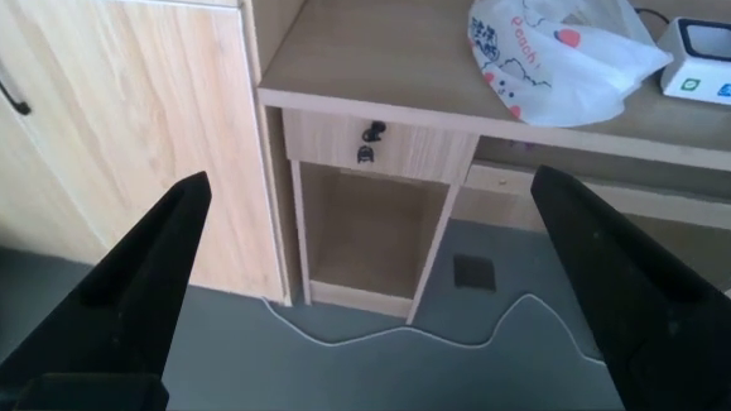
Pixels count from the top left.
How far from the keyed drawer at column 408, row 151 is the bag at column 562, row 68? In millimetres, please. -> around 221mm
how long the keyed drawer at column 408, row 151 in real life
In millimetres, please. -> around 277mm
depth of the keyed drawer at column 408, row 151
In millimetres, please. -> around 622mm
